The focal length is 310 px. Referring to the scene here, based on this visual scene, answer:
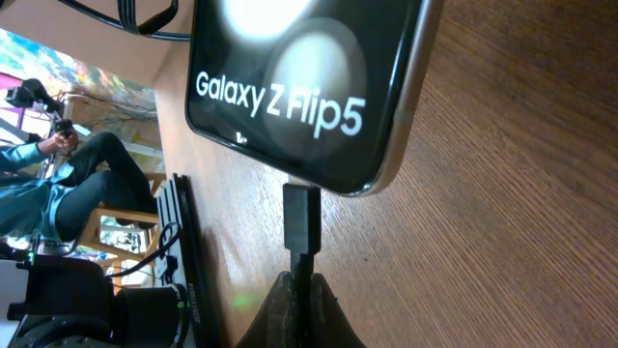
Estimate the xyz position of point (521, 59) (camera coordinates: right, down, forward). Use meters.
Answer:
(0.121, -0.064, 0.174)

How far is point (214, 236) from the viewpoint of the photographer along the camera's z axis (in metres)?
0.37

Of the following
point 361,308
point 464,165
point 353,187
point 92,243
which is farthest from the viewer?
point 92,243

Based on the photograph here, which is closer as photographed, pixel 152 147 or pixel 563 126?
pixel 563 126

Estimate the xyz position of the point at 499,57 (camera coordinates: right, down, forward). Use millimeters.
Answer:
(114, -68, 183)

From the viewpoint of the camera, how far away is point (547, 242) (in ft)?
0.49

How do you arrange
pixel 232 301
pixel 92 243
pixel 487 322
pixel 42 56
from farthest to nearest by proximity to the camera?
pixel 42 56 → pixel 92 243 → pixel 232 301 → pixel 487 322

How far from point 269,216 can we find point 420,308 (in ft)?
0.53

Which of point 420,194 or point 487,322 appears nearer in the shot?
point 487,322

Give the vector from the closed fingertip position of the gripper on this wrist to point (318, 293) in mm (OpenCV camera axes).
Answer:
(3, -5, -18)

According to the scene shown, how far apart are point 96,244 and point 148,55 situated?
125.5 centimetres

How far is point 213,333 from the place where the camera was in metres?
0.33

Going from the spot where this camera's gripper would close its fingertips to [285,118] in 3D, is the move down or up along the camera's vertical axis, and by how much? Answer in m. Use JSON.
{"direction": "up", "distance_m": 0.047}

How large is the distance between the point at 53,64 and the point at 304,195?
232.6cm

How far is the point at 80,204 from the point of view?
1.37 m

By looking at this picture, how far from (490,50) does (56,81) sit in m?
2.29

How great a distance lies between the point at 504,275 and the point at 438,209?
0.05m

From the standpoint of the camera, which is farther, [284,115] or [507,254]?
[507,254]

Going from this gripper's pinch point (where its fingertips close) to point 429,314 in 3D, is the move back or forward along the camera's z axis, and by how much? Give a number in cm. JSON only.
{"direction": "forward", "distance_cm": 8.7}

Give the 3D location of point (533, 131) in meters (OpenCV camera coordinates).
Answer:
(0.120, -0.022, 0.164)

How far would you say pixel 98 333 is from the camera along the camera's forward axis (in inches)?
10.54

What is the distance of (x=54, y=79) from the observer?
179.5 cm

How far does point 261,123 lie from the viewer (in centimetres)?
7.7

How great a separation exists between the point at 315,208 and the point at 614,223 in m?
0.14

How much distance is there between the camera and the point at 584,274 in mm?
139

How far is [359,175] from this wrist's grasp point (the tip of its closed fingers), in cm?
4.9

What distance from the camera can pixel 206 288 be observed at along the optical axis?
35.6cm
